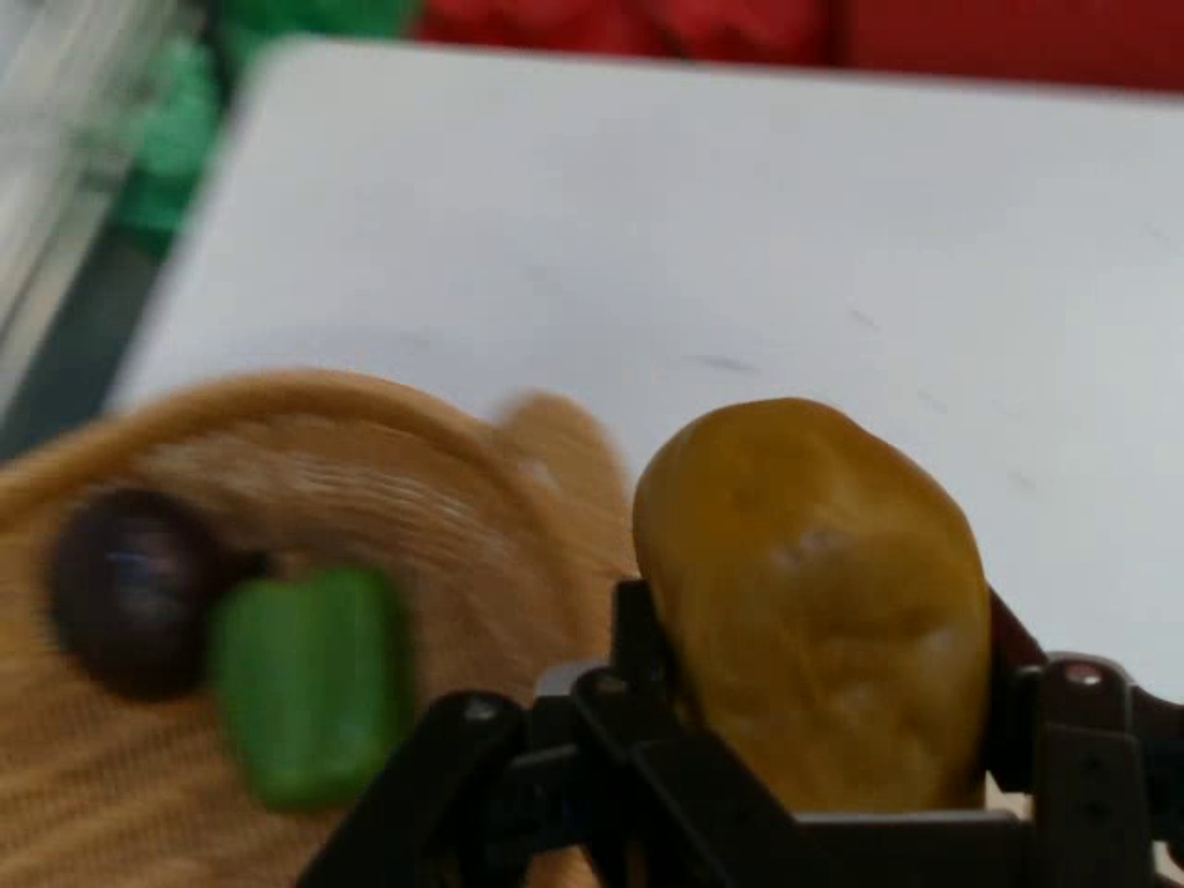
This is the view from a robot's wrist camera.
### How wide do my fingers need to spread to hold the dark purple round vegetable at (x=130, y=589), in mm?
64

### How wide do my fingers need to spread to hold the green bell pepper at (x=311, y=685), in mm?
70

### The dark purple round vegetable at (x=130, y=589) to the green bell pepper at (x=311, y=685), how far, in mm?
79

### So how far away from us is the dark purple round vegetable at (x=130, y=589) in this picture, in mm?
405

